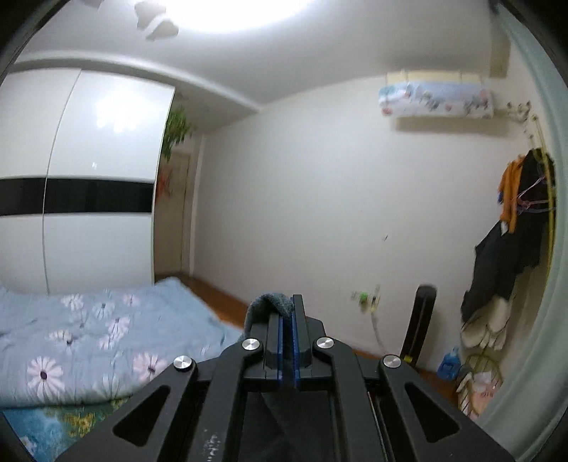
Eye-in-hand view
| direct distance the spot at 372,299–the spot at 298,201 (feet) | 3.5 |
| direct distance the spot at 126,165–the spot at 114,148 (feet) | 0.6 |
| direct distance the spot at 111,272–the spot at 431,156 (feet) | 8.6 |
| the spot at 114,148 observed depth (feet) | 4.0 |
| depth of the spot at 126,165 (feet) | 4.4 |
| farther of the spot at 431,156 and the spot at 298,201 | spot at 298,201 |
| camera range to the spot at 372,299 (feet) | 5.2 |
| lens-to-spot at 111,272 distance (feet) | 4.4 |
